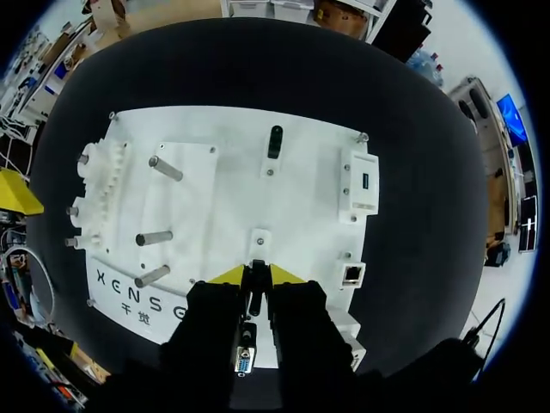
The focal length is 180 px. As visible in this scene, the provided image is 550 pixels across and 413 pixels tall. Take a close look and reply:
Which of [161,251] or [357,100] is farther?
[357,100]

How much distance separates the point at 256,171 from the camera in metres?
0.147

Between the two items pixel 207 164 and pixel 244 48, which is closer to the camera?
pixel 207 164

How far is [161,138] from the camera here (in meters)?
0.147

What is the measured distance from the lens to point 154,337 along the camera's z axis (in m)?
0.124

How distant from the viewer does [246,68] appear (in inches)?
6.45

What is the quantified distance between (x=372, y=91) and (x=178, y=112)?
227 millimetres

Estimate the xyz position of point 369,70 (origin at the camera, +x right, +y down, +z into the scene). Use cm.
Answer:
(14.6, -18.3, 17.3)

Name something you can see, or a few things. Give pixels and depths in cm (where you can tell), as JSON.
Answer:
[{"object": "Ethernet socket", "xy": [352, 275], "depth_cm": 12.5}, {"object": "white USB socket block", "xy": [361, 182], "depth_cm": 12.8}, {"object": "blue multi-pin connector", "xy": [245, 362]}, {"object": "narrow black cable plug", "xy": [255, 298]}, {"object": "white task board", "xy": [224, 120], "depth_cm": 15.0}]

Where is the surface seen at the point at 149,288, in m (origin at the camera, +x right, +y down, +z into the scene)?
(-0.108, 0.082, 0.132)

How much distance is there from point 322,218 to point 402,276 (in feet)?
0.416

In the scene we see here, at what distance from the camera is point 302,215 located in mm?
144

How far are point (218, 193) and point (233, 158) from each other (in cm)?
3.1

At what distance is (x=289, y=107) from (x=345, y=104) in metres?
0.066

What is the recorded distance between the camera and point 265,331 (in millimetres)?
133

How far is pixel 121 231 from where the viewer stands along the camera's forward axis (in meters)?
0.137

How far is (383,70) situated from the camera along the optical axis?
6.91 inches
